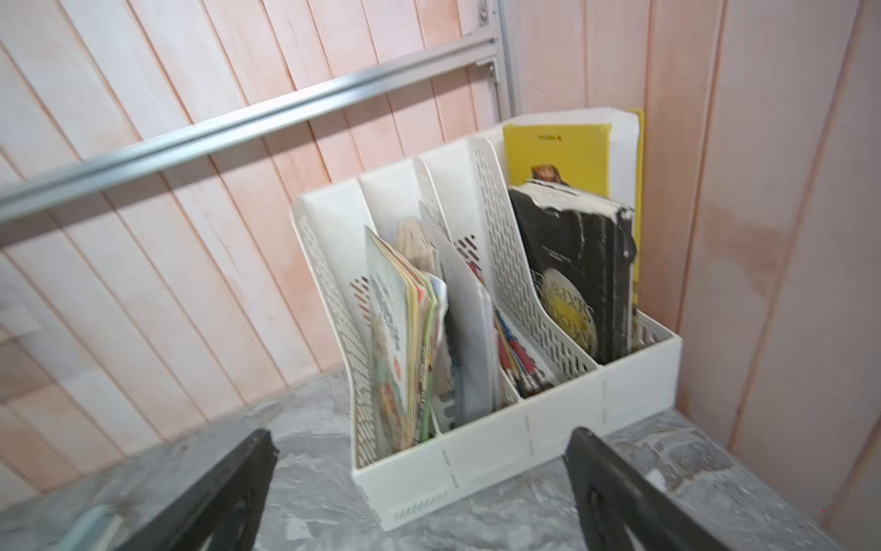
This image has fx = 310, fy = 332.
Suppose the book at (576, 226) gets flicked horizontally so it leaves the picture as soon as possible. Does it go right or left?
Options: left | right
right
In a list sorted by decreasing x-coordinate, would an object exactly at the image centre come after or before the book?
Options: before | after
after
As a diptych made by cutting this image in two, which panel shows the part of the white file rack at (601, 396), left or right?
Options: left | right
right
Sliding the white file rack at (601, 396) straight sideways out of the frame, which way is the shorter trip, right or left?
Options: left | right
right
